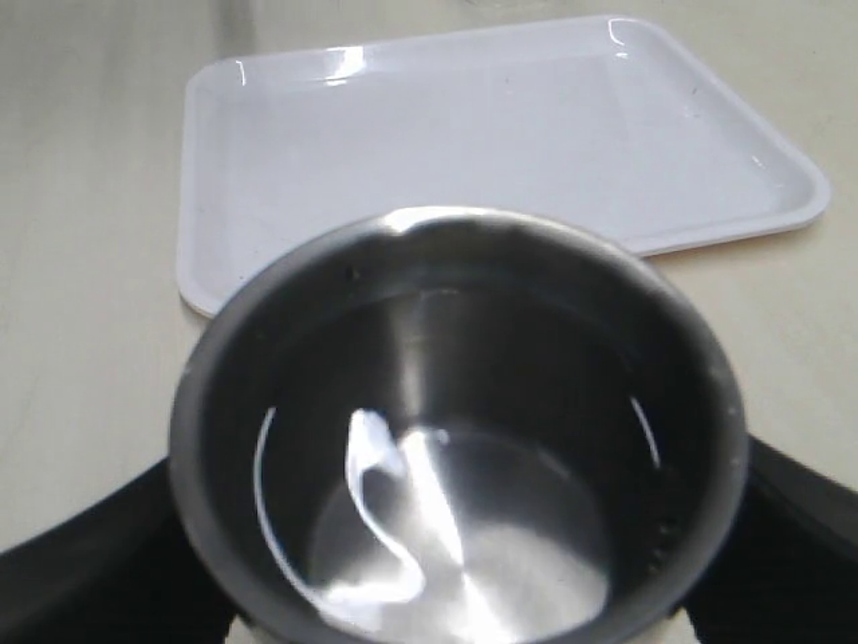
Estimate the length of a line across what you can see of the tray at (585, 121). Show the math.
True size: about 26.5 cm
Edge pixels: (182, 192), (755, 113)
Size in pixels = sqrt((755 - 182)^2 + (192 - 113)^2) = 578 px
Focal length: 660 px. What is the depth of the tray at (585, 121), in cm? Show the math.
Distance = focal length * true size / size in pixels = 660 * 26.5 / 578 = 30.3 cm
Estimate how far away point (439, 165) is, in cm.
30.6
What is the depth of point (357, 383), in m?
0.115
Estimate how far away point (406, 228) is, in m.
0.104
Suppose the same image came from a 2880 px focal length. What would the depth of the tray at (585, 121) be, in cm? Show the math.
Distance = focal length * true size / size in pixels = 2880 * 26.5 / 578 = 132.0 cm
